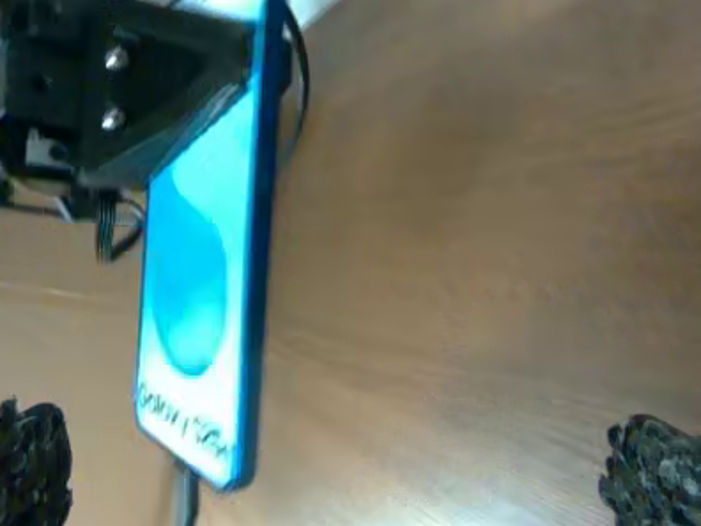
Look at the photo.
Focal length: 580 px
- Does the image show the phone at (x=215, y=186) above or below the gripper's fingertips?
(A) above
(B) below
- (A) above
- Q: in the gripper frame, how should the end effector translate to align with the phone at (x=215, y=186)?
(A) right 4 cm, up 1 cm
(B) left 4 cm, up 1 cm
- (B) left 4 cm, up 1 cm
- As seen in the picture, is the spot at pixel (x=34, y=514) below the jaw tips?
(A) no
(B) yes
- (B) yes
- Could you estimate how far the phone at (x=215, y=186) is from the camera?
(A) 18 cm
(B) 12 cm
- (A) 18 cm
